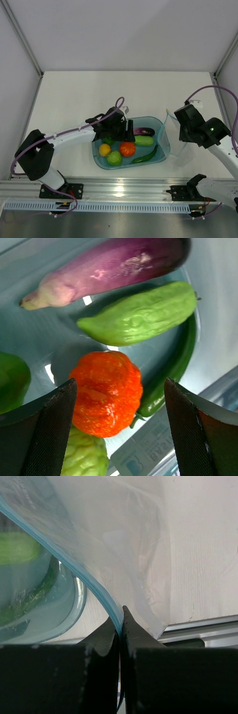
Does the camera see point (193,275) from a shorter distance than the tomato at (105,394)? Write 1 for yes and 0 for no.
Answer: 0
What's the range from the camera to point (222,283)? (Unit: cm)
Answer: 27.5 centimeters
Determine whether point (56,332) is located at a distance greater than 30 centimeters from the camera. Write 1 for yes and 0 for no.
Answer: 0
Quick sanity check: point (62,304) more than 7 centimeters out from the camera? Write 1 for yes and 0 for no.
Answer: 1
